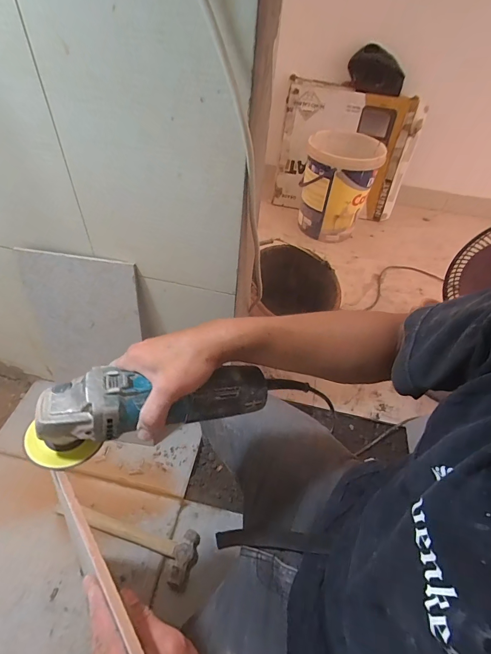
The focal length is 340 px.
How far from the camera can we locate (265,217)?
177.6 centimetres

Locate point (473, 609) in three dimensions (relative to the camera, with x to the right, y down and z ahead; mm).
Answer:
(132, 164, 195)

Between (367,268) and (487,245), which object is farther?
(367,268)

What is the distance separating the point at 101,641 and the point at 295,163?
169.3 centimetres

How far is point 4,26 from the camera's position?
36.5 cm

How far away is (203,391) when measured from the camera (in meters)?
0.367

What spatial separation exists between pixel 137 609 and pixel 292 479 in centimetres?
29.5

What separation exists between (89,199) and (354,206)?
113.4cm

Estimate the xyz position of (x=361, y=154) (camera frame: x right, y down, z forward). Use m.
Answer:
(0.506, -0.754, 1.466)

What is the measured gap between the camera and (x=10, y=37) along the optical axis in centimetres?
37.0

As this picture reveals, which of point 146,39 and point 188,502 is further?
point 188,502

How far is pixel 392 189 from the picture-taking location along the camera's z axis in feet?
5.057

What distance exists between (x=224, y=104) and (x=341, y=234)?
1191 millimetres

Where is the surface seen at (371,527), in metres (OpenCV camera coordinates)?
(0.123, 0.195, 0.328)

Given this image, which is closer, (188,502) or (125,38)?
(125,38)

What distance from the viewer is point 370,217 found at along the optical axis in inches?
63.27

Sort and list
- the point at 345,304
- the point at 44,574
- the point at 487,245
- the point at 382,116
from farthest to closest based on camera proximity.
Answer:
the point at 382,116 → the point at 345,304 → the point at 487,245 → the point at 44,574

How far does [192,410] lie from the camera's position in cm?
36.8

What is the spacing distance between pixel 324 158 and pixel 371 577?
128.0 centimetres

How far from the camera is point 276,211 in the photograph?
1.739 metres

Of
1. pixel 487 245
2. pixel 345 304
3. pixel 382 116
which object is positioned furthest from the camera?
pixel 382 116

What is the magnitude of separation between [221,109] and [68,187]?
0.856 feet

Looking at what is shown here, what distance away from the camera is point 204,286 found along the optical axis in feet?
1.871
